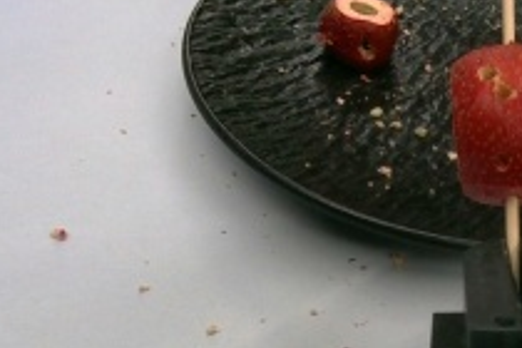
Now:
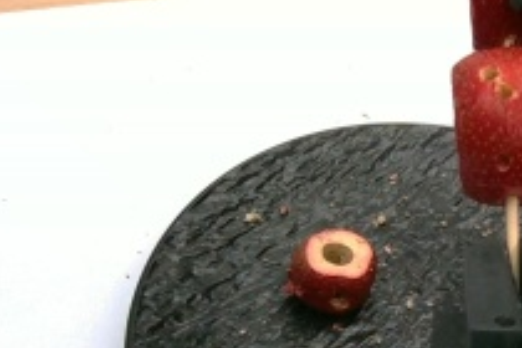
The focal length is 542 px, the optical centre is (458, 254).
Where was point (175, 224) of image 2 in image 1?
out of view
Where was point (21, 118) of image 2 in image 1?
out of view
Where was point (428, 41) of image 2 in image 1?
out of view
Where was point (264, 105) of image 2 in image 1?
out of view
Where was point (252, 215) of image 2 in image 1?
out of view
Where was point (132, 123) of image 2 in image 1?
out of view
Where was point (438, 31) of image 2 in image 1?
out of view
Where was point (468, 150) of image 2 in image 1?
on the gripper
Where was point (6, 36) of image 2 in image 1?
out of view
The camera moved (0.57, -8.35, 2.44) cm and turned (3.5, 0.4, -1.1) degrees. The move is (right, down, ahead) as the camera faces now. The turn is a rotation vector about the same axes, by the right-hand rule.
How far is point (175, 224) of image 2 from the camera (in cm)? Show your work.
Match in image 1: out of view, so can't triangulate
Depth ≈ 19.3 cm
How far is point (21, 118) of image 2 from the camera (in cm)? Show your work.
Match in image 1: out of view, so can't triangulate
Depth ≈ 24.5 cm
